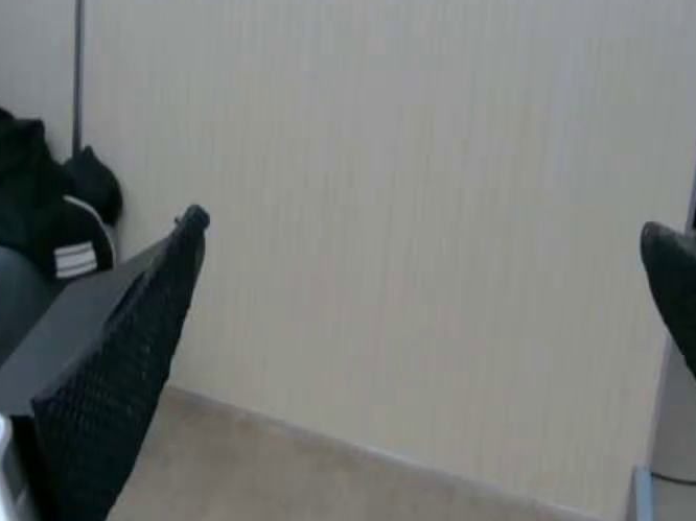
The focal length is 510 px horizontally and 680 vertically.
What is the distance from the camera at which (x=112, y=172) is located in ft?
3.92

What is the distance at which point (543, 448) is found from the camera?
3.330 ft

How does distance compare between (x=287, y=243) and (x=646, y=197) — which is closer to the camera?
(x=646, y=197)

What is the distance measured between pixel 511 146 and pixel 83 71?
94.5 centimetres

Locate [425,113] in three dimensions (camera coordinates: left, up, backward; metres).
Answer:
(-0.154, 0.217, -0.993)

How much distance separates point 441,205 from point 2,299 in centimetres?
78.9

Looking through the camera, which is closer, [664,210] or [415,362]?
[664,210]

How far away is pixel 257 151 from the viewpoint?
3.599ft

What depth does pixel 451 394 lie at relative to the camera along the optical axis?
1052 mm

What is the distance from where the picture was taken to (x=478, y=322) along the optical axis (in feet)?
3.34

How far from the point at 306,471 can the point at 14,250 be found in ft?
2.03

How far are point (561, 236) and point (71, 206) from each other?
99.9 centimetres

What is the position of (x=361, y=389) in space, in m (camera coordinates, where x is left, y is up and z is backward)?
(-0.031, -0.209, -1.106)

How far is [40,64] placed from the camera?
120.1 centimetres

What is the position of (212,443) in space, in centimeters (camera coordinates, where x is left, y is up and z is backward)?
(27.5, -28.2, -107.8)

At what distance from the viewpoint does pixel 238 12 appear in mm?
1067

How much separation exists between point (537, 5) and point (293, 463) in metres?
0.82

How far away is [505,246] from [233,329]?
60.6 cm

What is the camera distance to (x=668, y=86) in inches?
34.27

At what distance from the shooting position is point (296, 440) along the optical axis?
112.6 cm
